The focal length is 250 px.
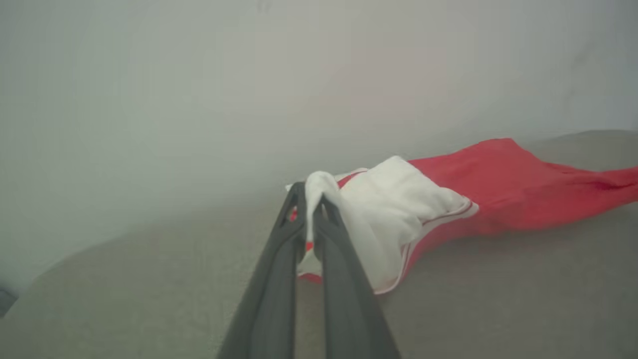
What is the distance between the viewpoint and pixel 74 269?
293 mm

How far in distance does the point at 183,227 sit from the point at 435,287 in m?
0.319

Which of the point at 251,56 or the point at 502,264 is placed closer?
the point at 502,264

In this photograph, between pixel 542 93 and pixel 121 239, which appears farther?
pixel 542 93

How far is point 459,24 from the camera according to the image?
1.433 ft

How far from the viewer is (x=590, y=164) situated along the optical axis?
374 mm

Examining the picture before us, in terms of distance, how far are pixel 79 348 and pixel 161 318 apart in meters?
0.077

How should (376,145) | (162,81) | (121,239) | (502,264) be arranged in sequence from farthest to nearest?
(376,145) → (162,81) → (121,239) → (502,264)

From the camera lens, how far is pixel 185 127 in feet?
1.456

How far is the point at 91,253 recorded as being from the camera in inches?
12.32

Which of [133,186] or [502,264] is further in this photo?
[133,186]

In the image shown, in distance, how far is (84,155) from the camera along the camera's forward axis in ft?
1.436

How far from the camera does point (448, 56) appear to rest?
46.4 centimetres

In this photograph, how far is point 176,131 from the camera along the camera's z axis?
0.445m

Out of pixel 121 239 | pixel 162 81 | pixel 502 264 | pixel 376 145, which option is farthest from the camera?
pixel 376 145

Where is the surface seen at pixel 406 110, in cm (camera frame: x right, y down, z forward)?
(18.1, -12.6, 50.7)

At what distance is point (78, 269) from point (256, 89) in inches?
14.21

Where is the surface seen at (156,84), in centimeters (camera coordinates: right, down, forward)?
(-27.2, -14.5, 39.8)

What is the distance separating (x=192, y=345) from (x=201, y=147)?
1.156 feet

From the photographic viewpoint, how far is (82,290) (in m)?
0.260

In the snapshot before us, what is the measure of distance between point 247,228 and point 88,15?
39.0 cm

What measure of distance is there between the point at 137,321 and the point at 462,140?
66.0 centimetres

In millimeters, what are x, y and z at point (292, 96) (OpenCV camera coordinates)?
(-49, -137, 450)
